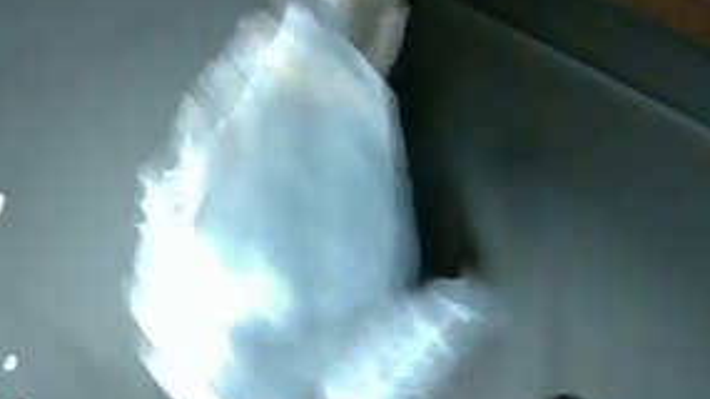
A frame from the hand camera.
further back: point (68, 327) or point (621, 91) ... Point (68, 327).
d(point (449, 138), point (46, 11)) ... 101 mm.
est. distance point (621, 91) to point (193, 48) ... 91 mm.
